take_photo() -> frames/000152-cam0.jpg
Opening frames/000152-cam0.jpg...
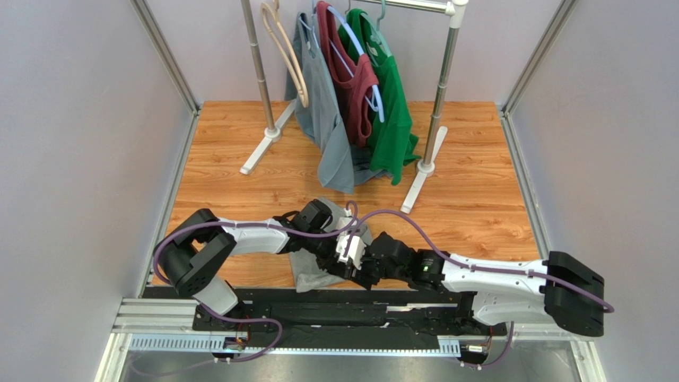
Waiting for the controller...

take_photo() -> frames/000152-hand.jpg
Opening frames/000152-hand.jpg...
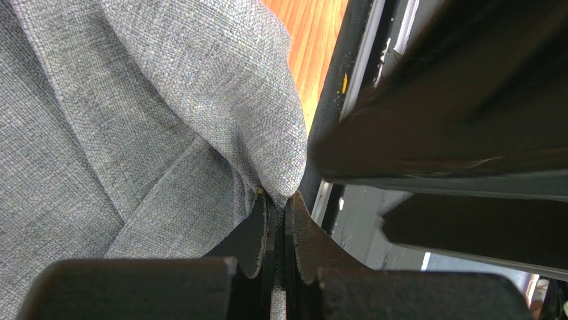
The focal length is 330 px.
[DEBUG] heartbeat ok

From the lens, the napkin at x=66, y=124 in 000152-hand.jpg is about 4.4 inches away.
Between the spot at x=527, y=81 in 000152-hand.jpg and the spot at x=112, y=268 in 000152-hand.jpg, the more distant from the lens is the spot at x=527, y=81 in 000152-hand.jpg.
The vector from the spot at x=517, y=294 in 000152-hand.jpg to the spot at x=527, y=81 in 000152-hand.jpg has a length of 1.9 inches.
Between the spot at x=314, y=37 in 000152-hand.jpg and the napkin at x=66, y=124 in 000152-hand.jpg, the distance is 4.8 inches.
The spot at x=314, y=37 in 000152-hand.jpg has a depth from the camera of 6.8 inches.
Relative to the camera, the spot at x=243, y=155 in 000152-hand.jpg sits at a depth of 5.2 inches.
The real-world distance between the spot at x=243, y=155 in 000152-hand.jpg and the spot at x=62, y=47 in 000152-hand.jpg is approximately 2.8 inches.
